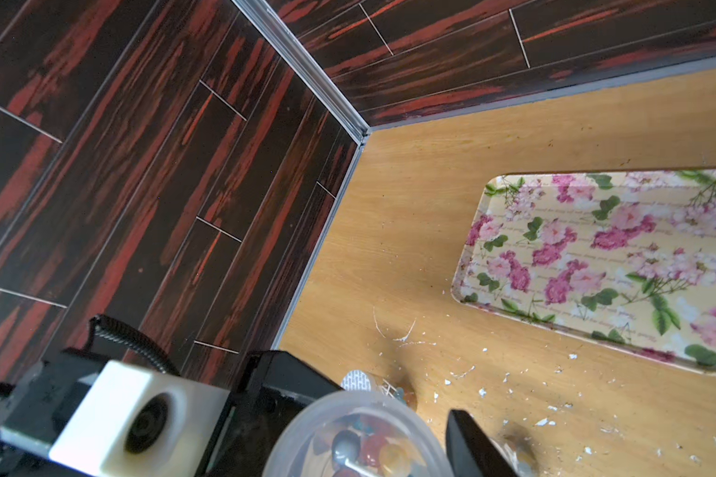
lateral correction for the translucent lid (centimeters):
0.2 to the right
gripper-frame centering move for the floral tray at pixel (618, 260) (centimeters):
32.1 to the right, then 8.8 down
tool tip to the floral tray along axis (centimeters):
27.3
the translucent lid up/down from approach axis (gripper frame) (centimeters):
0.4 down
